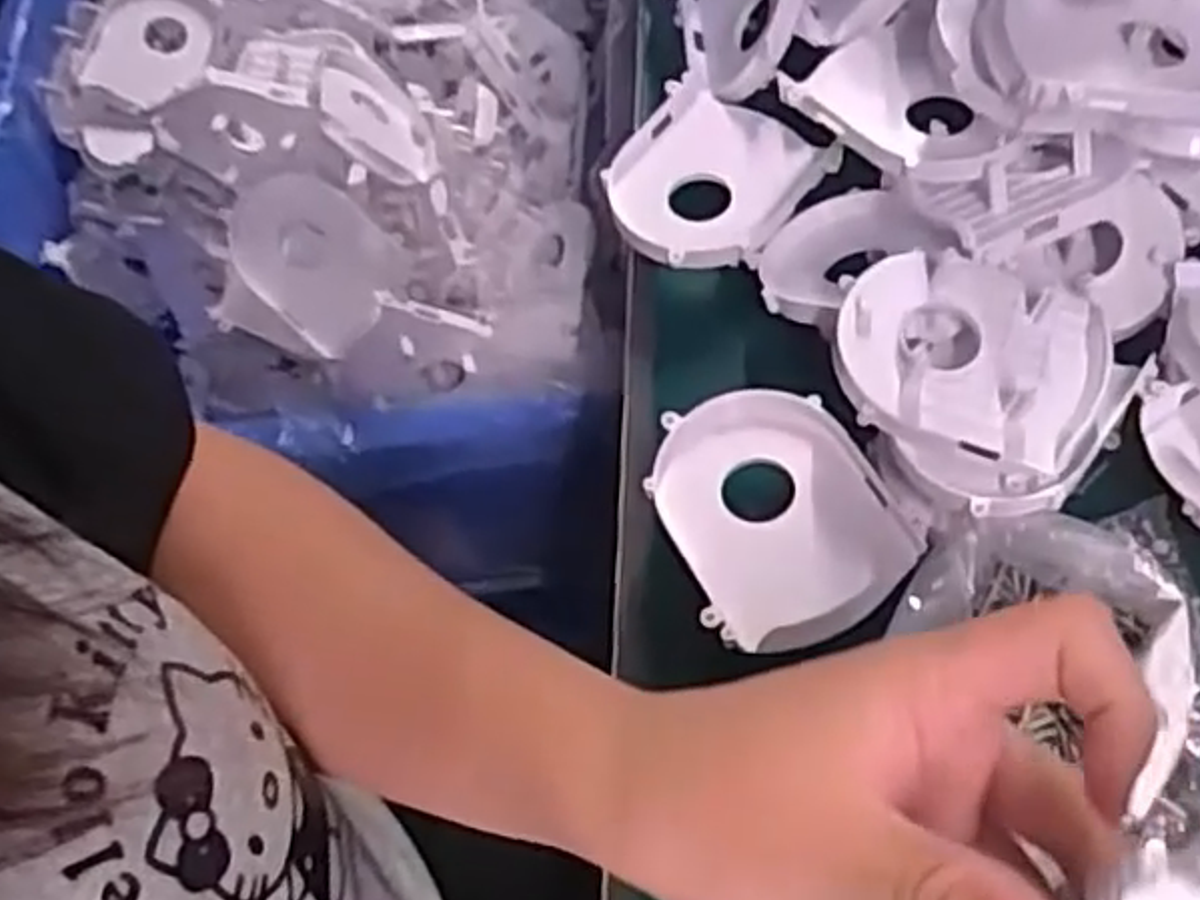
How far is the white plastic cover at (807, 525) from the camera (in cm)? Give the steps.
Opposite edges: (729, 391), (834, 638)
True size ≈ 8.4 cm
Size in pixels = √((834 − 729)² + (638 − 391)²) = 268 px
Focal length ≈ 1190 px
Depth = focal length × true size ÷ size in pixels = 1190 × 8.4 ÷ 268 = 37.3 cm
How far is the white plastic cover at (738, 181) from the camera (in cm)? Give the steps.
Opposite edges: (766, 115), (649, 257)
True size ≈ 6.9 cm
Size in pixels = √((766 − 649)² + (257 − 115)²) = 184 px
Depth = focal length × true size ÷ size in pixels = 1190 × 6.9 ÷ 184 = 44.6 cm
